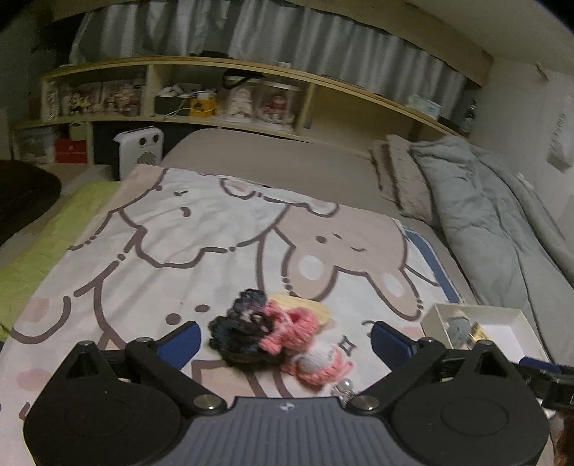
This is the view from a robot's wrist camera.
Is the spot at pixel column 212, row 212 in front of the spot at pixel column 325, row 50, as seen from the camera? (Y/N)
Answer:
Y
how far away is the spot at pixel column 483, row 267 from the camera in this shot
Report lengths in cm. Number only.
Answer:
57
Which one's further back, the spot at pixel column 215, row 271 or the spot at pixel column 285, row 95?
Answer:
spot at pixel column 285, row 95
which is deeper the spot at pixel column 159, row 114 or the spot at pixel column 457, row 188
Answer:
spot at pixel column 159, row 114
